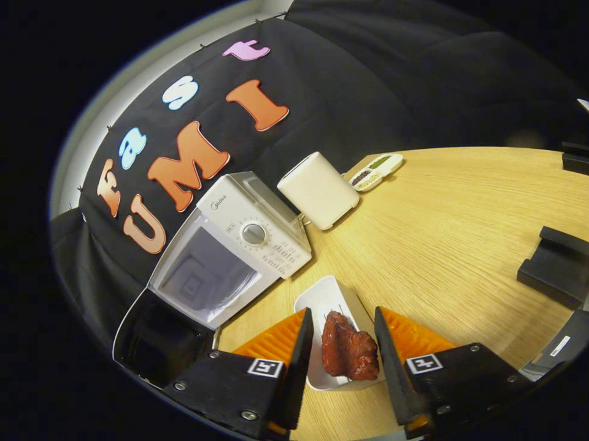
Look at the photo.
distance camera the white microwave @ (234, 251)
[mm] 368
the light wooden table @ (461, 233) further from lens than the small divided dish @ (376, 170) No
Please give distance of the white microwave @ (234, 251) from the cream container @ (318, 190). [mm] 215
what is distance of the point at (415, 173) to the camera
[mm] 357
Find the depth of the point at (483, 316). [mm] 92
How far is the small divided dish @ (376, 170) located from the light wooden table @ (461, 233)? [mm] 340
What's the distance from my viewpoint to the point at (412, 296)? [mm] 172
